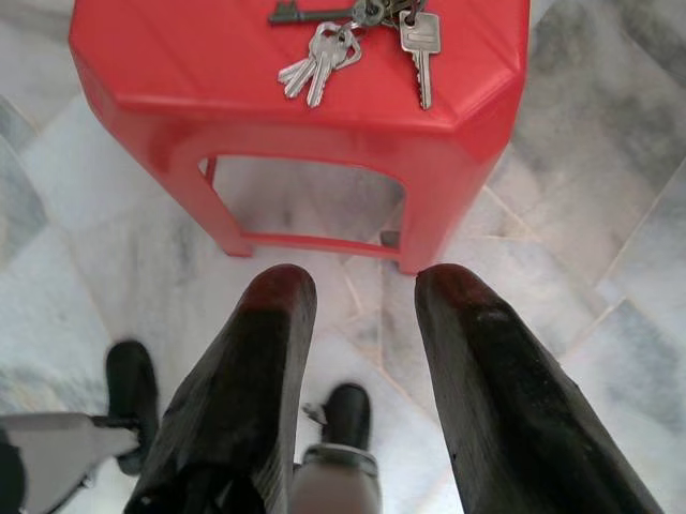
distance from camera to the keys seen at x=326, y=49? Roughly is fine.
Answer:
About 23 cm
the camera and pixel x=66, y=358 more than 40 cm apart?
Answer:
Yes
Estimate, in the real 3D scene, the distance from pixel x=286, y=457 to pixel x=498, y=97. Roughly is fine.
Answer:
About 22 cm
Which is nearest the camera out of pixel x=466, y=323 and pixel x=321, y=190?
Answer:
Pixel x=466, y=323
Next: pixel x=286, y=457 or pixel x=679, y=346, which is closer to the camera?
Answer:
Pixel x=286, y=457
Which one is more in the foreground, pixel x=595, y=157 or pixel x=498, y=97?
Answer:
Pixel x=498, y=97
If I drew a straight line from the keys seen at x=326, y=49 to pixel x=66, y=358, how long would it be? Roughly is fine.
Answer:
About 67 cm
